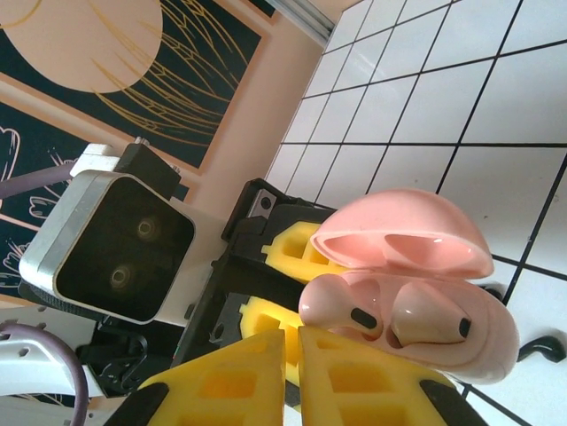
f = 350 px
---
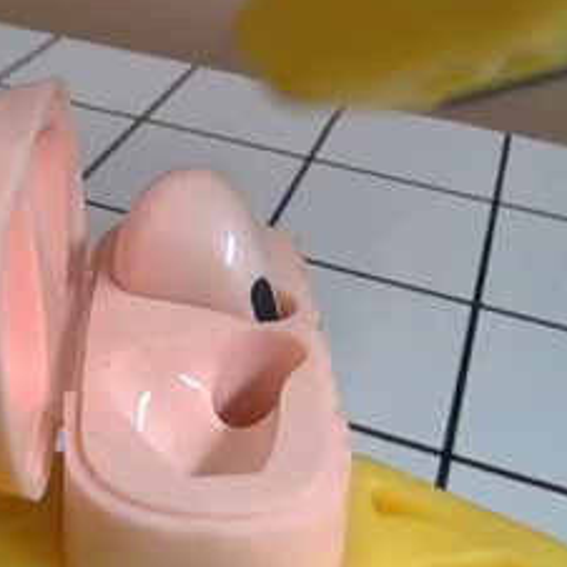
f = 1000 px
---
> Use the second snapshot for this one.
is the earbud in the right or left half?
left
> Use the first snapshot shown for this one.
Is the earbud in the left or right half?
right
